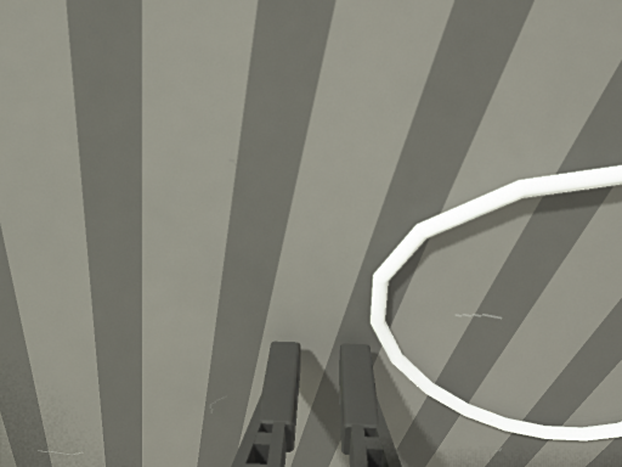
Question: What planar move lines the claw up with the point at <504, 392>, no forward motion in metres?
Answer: right 0.061, down 0.019

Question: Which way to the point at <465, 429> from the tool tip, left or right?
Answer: right

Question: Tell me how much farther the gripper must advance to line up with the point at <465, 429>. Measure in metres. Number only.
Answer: 0.005

